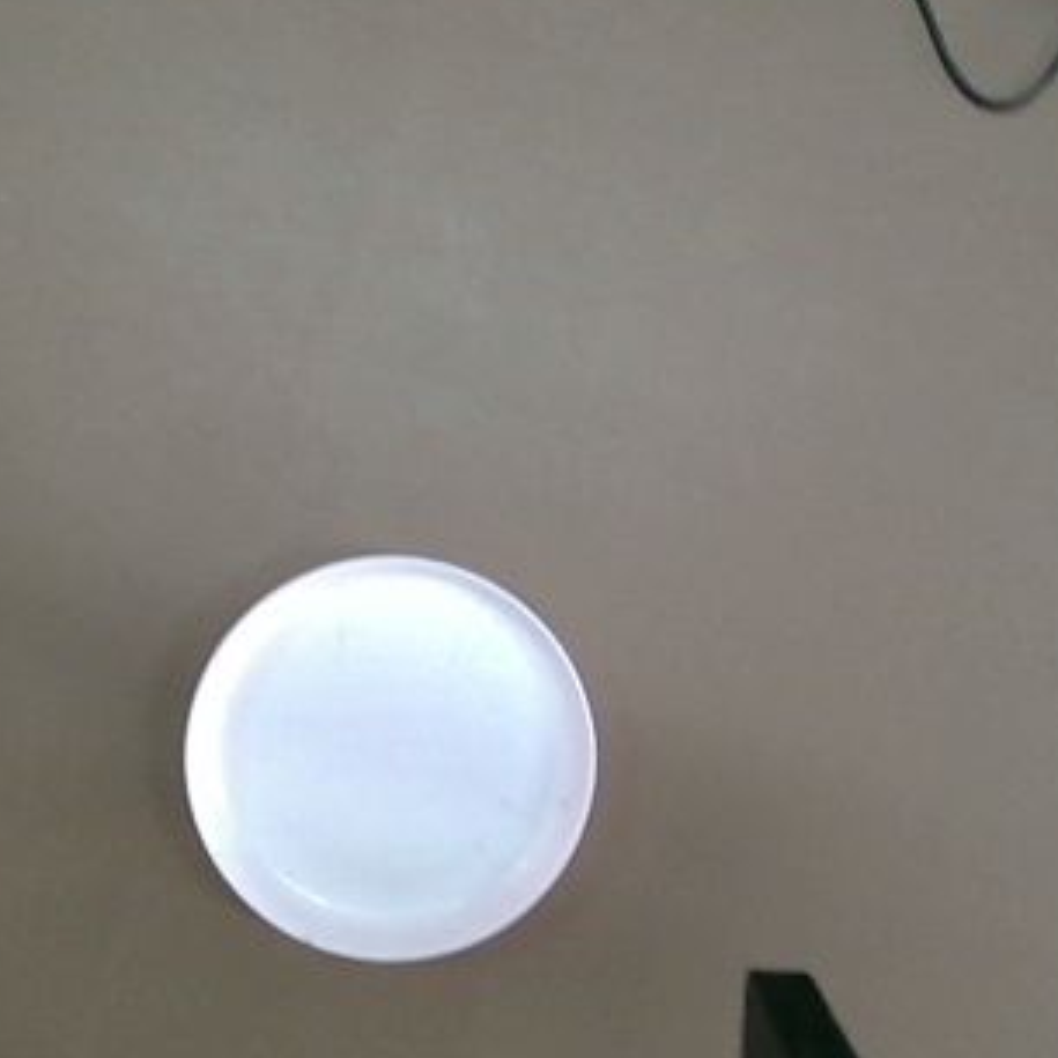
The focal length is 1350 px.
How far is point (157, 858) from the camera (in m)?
0.627
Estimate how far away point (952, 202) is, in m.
0.620
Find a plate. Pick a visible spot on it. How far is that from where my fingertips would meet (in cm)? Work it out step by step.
Where the fingertips would meet: pixel (364, 1001), depth ≈ 16.4 cm
Plate: pixel (393, 740), depth ≈ 62.3 cm
Forward = object depth − fingertip depth = 62.3 − 16.4 = 45.9 cm
Right of the fingertips ≈ -1.7 cm
Down from the fingertips ≈ 4.6 cm
Total distance = √(forward² + right² + down²) = √(45.9² + (-1.7)² + 4.6²) = 46.2 cm
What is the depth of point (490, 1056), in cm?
63.7
